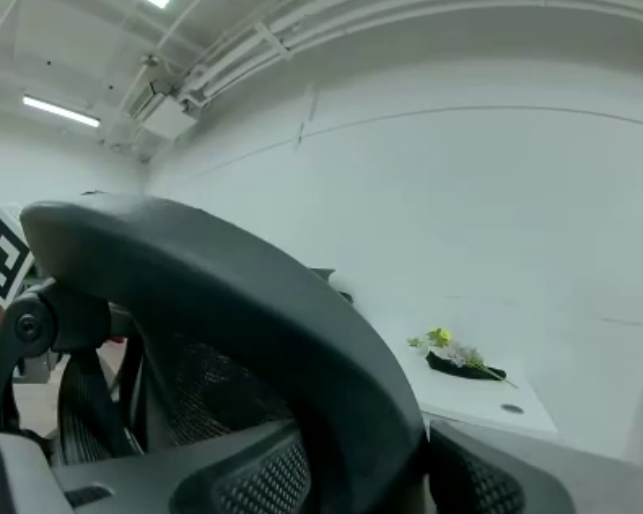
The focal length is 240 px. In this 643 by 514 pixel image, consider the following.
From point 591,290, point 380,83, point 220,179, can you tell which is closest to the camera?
point 591,290

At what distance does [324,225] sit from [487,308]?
45.07 inches

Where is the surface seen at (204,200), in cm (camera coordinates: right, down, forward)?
(-138.3, -67.7, 287.1)

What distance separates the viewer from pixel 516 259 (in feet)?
3.216

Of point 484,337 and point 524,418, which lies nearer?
point 524,418

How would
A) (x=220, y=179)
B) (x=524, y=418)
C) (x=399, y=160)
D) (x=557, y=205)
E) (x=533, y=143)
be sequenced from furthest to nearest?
(x=220, y=179) > (x=399, y=160) > (x=533, y=143) > (x=557, y=205) > (x=524, y=418)

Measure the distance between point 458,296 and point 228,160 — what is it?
272.6 cm

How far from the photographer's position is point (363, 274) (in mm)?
1452

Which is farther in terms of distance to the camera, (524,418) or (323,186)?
(323,186)

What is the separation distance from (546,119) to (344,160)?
132.9 centimetres

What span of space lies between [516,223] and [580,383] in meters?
0.853

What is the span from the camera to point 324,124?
1.981 metres

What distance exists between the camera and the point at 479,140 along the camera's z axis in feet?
4.005

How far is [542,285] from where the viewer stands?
88.0cm

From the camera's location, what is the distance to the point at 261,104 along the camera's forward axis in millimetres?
2681

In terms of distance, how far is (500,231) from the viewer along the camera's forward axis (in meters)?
1.055

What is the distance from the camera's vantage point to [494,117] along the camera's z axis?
47.16 inches

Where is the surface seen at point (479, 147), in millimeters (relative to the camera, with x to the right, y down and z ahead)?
(878, -669, 1215)

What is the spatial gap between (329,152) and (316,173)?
190 millimetres

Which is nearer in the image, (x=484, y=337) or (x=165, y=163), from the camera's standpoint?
(x=484, y=337)

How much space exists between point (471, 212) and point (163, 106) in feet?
12.428

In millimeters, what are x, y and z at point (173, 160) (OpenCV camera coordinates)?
(-2553, -1694, 3995)

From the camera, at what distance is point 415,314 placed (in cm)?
121.4
